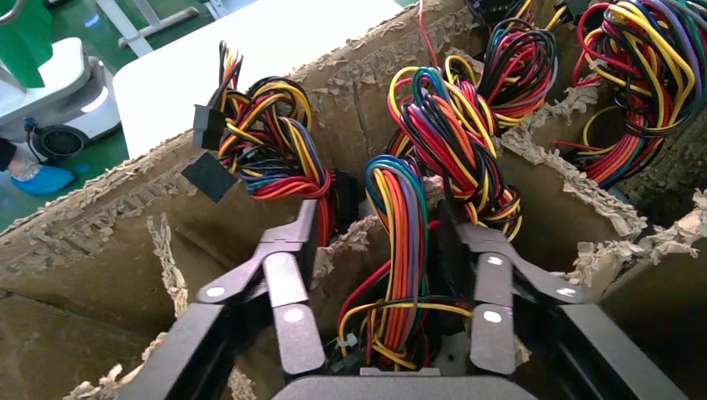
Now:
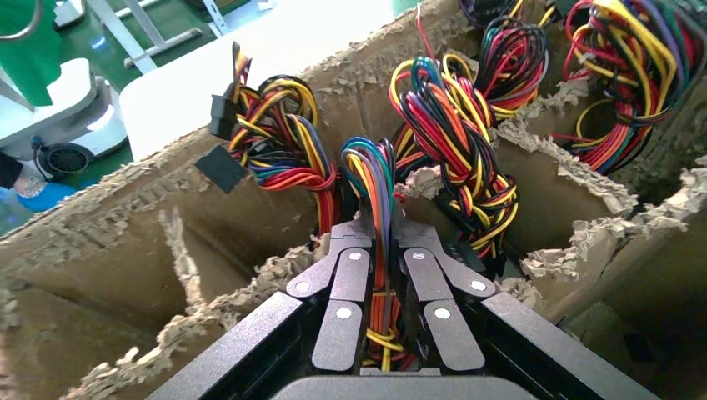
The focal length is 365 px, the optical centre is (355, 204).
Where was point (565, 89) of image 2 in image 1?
[573, 95]
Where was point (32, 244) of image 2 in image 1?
[12, 252]
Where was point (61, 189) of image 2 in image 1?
[56, 172]
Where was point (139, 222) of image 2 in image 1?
[125, 227]
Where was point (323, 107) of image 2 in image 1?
[318, 108]
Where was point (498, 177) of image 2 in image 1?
[504, 191]
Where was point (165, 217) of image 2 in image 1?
[153, 225]
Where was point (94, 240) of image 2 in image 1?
[78, 247]
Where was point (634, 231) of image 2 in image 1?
[642, 255]
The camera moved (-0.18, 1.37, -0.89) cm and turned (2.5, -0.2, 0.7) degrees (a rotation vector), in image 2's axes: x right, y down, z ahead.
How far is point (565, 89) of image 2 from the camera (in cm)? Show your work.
In image 1: (573, 95)
Lens distortion: small
With the camera's turn undone = (573, 95) rotated by (-2.5, 0.2, -0.7) degrees = (571, 109)
Disparity in y = 109 − 89 = 20 px
Pixels from centre = 109 − 204 = -95 px
Depth = (focal length × move down − pixels from centre × move ahead) / disparity = (365 × 1.37 − (-95) × (-0.89)) / 20 = (500.05 − 84.55) / 20 = 415.5 / 20 = 20.8 cm
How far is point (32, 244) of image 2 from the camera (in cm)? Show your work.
In image 1: (12, 252)
Lens distortion: small
With the camera's turn undone = (12, 252) rotated by (-2.5, 0.2, -0.7) degrees = (13, 272)
Disparity in y = 272 − 244 = 28 px
Pixels from centre = 272 − 204 = 68 px
Depth = (focal length × move down − pixels from centre × move ahead) / disparity = (365 × 1.37 − 68 × (-0.89)) / 28 = (500.05 − (-60.52)) / 28 = 560.57 / 28 = 20.0 cm
